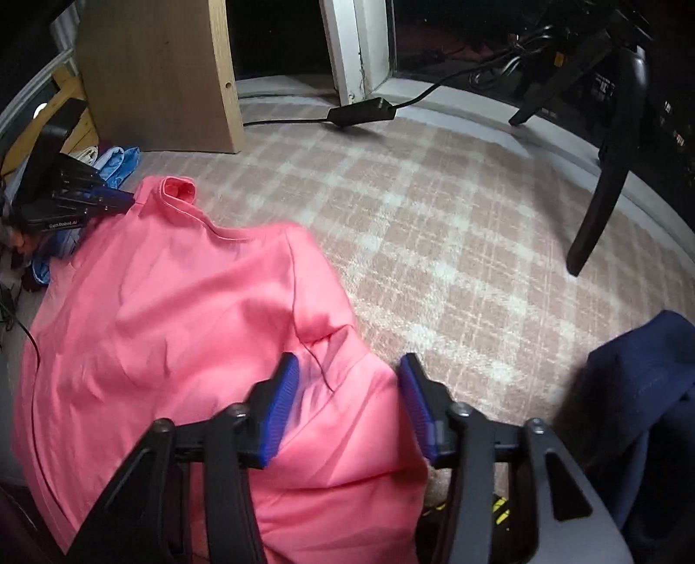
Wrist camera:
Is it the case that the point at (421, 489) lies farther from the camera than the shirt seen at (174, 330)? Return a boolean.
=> false
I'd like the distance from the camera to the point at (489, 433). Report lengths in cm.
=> It's 6.2 cm away.
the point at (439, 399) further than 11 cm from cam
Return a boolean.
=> false
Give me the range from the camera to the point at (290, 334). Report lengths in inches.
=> Estimated at 5.1 in.
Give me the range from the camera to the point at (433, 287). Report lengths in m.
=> Looks like 0.138 m.
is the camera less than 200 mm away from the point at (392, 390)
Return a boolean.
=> true
